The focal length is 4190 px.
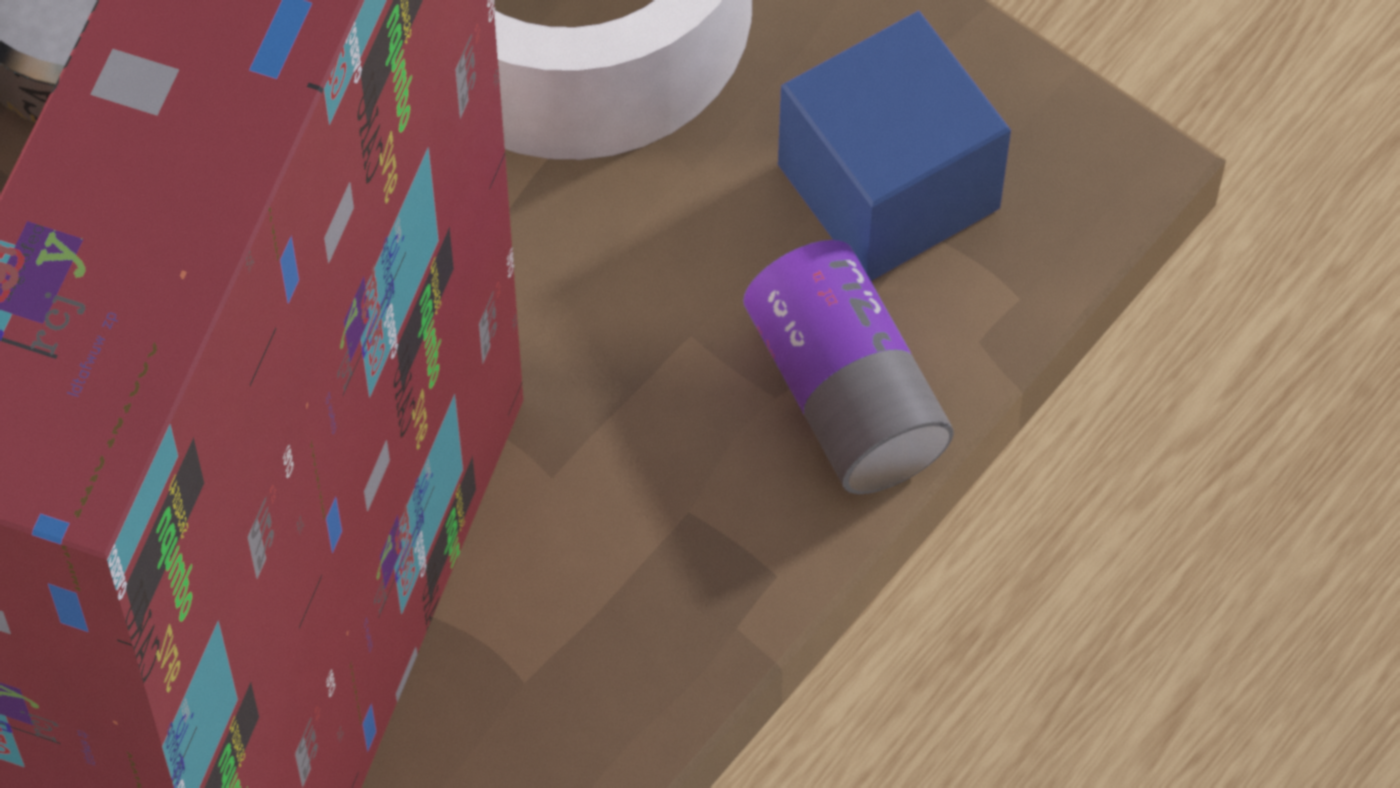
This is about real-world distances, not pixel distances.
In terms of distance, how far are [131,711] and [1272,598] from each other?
3.902 ft

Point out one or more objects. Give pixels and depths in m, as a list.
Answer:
- battery (848, 367): 1.105 m

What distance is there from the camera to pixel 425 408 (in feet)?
3.342

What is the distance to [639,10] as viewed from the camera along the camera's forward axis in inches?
44.75

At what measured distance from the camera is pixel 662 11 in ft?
3.729

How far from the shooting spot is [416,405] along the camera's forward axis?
1.008 meters

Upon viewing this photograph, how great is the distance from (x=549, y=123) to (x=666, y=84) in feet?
0.112

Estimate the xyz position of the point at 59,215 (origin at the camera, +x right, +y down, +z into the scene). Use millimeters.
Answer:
(-125, -35, 821)

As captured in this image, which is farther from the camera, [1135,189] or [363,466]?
[1135,189]

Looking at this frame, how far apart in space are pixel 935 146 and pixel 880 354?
0.060 m

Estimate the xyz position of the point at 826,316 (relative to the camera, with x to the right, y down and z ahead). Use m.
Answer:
(0.034, -0.021, 1.112)

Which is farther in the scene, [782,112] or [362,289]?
[782,112]

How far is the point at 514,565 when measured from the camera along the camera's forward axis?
1115 mm

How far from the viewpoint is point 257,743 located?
0.955 m

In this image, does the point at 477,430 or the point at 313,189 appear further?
the point at 477,430

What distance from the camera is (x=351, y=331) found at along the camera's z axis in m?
0.920

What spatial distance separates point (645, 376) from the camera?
1.140m

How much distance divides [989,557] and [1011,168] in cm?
83.5
